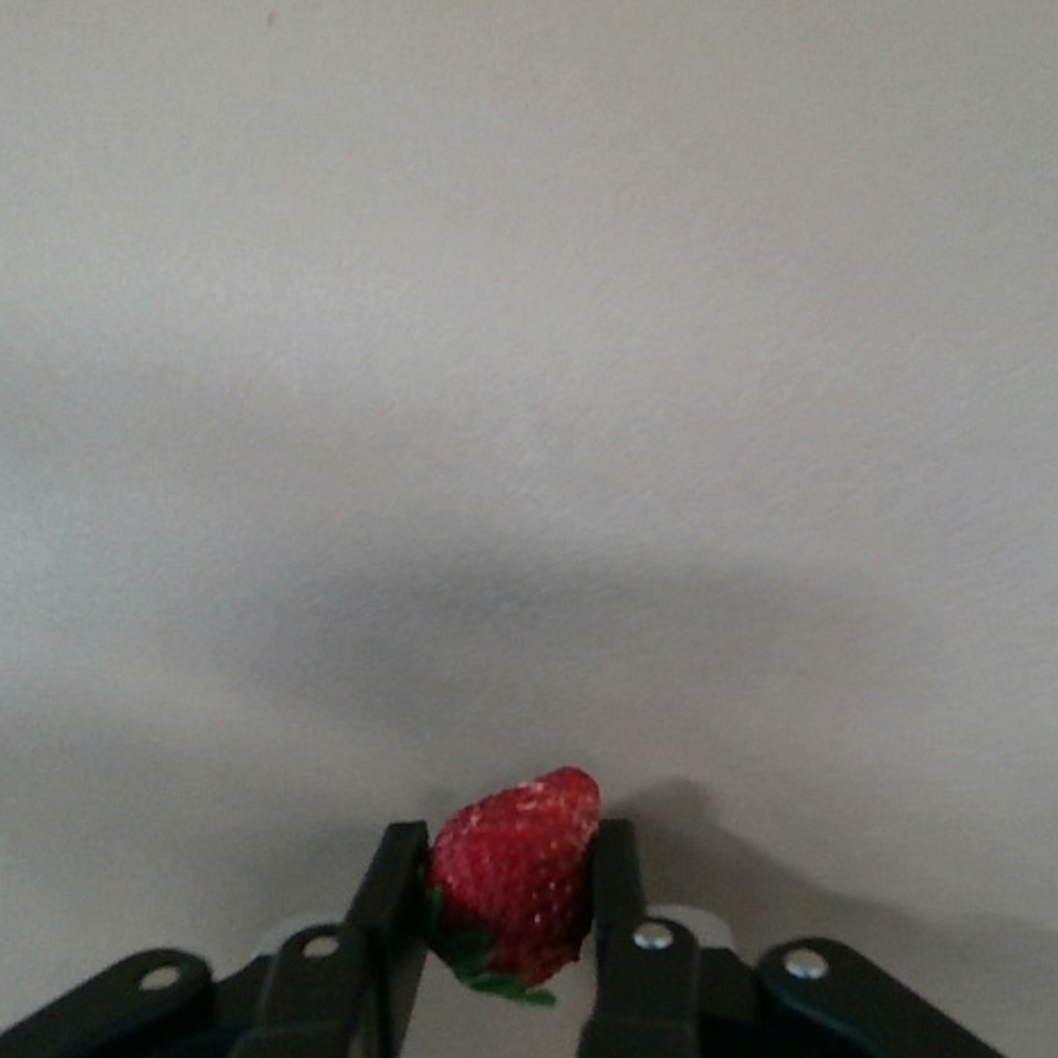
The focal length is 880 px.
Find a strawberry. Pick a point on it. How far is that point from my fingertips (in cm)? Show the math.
Where the fingertips would meet: at (509, 870), depth ≈ 16.4 cm
Strawberry: at (513, 881), depth ≈ 14.0 cm
Ahead = object depth − fingertip depth = 14.0 − 16.4 = -2.4 cm
Right of the fingertips ≈ 0.2 cm
Down from the fingertips ≈ -0.7 cm
Distance = √(ahead² + right² + down²) = √((-2.4)² + 0.2² + (-0.7)²) = 2.5 cm
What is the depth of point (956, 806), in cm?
15.8
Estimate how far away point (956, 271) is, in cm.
16.4
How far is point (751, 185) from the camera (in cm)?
17.9
